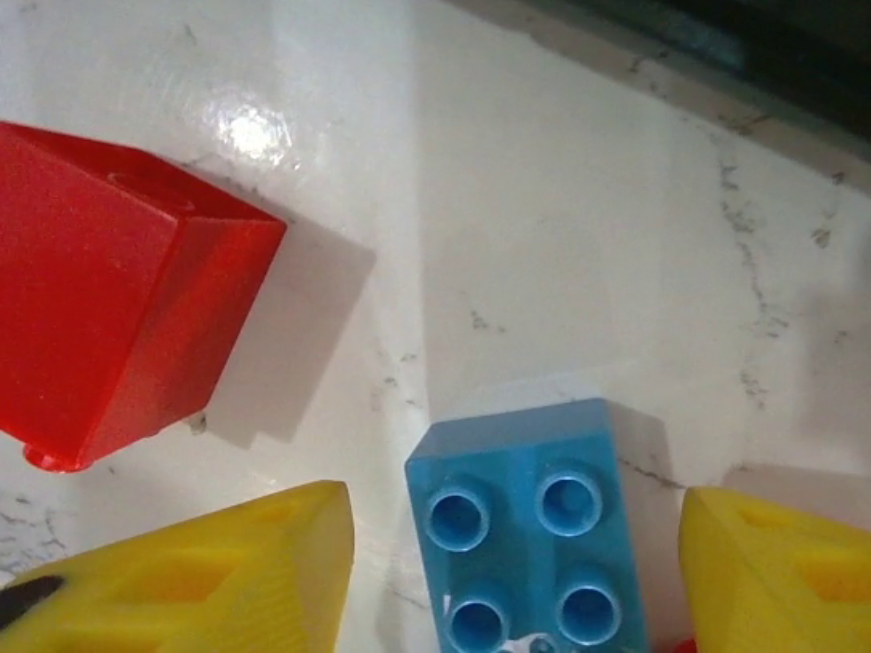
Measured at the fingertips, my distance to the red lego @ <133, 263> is 6.4 cm.
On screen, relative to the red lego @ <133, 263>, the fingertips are lower.
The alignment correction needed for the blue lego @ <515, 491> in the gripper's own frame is 0.0 cm left and 0.5 cm up.
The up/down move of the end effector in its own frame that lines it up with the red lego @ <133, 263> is 3.8 cm up.
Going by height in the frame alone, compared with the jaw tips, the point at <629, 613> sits lower.
